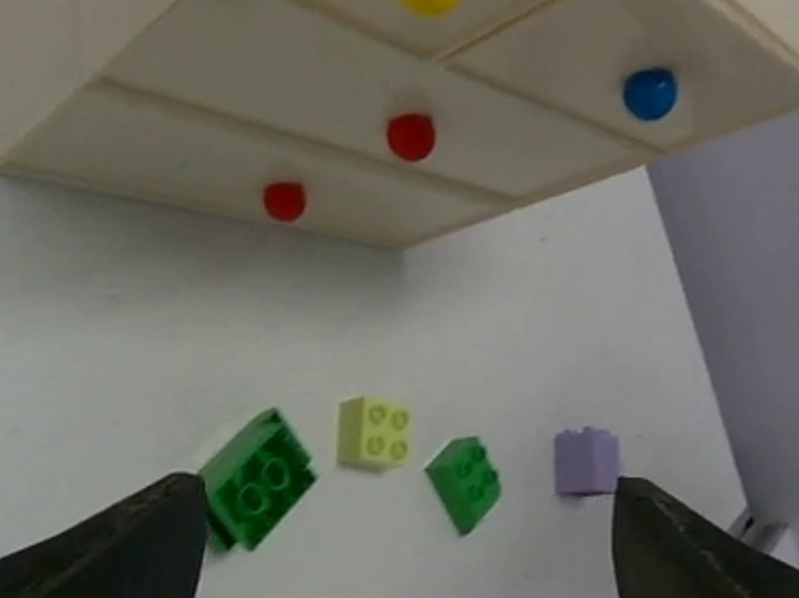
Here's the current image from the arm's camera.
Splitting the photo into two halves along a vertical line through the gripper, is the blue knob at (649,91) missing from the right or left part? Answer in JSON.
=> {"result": "left"}
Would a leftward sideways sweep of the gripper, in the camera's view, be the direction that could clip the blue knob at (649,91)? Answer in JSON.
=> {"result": "no"}
